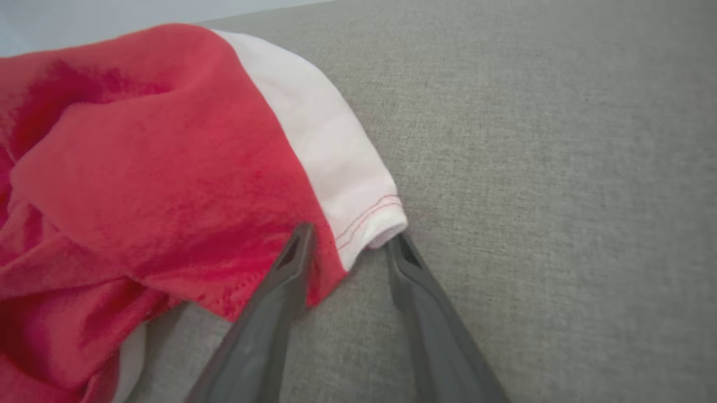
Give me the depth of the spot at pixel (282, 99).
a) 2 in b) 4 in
b) 4 in
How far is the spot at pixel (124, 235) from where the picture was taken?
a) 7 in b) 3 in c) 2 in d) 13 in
b) 3 in
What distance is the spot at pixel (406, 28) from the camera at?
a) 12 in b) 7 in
b) 7 in
